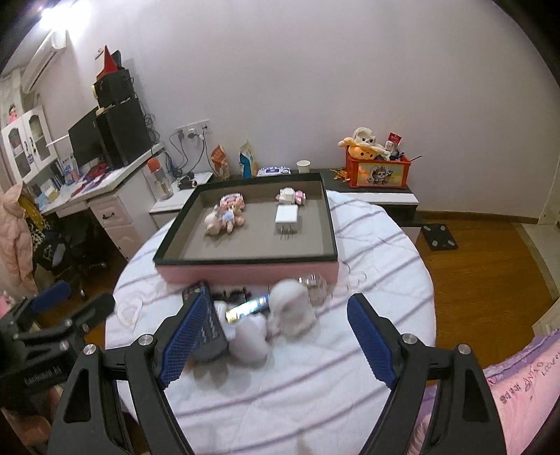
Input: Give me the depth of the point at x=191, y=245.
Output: 397 mm.
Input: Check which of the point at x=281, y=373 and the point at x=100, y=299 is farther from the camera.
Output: The point at x=281, y=373.
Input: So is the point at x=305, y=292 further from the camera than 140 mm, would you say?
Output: Yes.
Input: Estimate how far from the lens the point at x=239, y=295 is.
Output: 299 mm.
